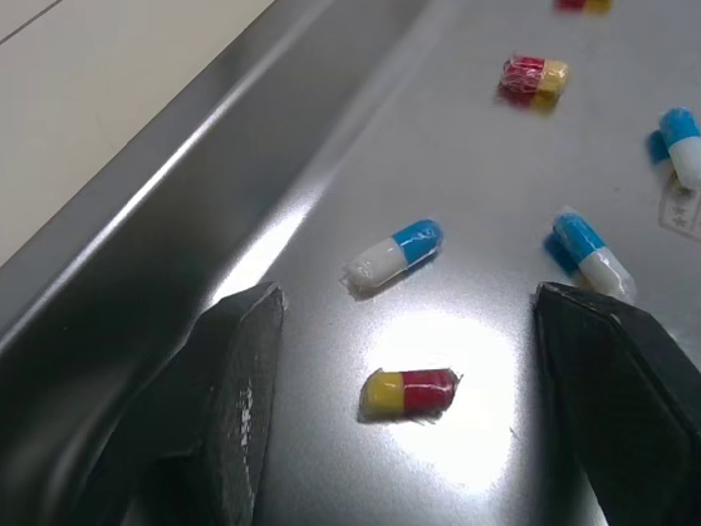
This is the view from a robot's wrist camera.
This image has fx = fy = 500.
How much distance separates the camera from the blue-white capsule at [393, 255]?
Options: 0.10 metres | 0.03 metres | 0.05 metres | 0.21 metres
0.10 metres
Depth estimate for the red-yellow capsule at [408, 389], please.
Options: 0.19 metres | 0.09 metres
0.09 metres
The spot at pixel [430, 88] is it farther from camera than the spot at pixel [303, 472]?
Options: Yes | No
Yes
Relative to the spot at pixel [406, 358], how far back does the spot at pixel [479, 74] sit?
0.04 metres
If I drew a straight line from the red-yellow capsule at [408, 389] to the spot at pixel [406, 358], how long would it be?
0.01 metres
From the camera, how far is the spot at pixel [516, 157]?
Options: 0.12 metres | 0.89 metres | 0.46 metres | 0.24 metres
0.12 metres
